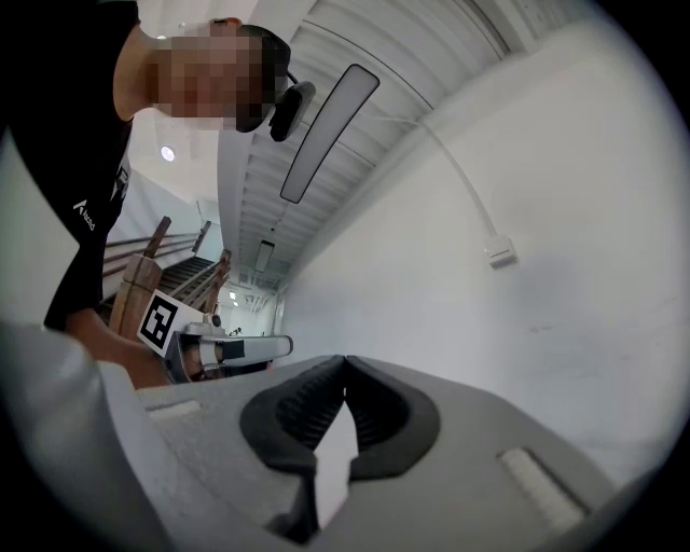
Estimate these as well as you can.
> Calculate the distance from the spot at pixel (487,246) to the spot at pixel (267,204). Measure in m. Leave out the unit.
2.420
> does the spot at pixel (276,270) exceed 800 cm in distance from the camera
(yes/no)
no
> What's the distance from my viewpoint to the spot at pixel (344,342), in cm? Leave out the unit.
112.4
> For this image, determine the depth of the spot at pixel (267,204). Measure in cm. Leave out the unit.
206.0
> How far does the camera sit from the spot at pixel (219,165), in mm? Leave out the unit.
1221
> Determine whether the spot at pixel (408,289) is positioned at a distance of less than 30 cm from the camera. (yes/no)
no
